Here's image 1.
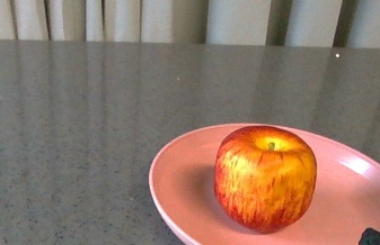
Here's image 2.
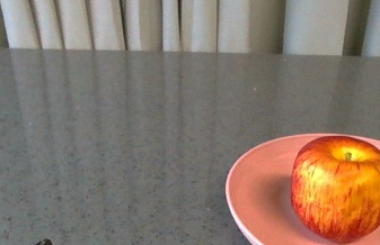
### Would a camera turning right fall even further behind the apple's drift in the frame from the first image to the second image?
no

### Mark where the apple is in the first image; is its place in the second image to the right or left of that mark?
right

